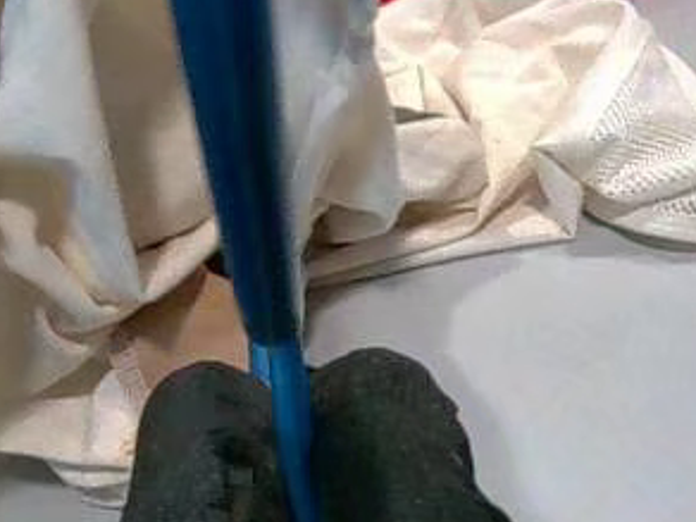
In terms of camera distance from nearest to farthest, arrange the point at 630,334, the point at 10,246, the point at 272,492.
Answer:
the point at 272,492 → the point at 10,246 → the point at 630,334

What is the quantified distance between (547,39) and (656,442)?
0.197 m

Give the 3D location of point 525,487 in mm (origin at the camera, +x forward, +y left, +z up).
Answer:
(251, -46, -59)

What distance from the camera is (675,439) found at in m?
0.258

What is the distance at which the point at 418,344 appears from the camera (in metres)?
0.309

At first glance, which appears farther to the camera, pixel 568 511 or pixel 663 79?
pixel 663 79

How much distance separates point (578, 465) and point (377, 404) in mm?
190

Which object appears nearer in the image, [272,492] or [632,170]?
[272,492]

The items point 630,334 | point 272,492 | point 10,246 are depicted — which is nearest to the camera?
point 272,492

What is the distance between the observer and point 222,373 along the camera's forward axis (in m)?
0.087

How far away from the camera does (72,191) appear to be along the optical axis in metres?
0.209

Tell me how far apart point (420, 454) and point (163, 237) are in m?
0.210

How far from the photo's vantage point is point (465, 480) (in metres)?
0.075

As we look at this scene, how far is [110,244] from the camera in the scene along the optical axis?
0.724ft

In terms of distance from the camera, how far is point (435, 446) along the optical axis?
75 mm

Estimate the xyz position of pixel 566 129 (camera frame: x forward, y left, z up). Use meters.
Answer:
(0.339, -0.073, 0.044)

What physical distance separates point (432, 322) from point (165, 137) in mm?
112

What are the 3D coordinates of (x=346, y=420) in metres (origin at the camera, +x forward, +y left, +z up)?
(0.079, 0.000, -0.013)

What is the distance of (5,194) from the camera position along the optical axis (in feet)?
0.680

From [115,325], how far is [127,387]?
0.062 feet

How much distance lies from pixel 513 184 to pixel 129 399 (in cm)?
15.6

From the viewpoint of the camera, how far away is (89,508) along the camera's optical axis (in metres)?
0.280

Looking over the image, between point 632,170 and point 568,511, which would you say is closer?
point 568,511
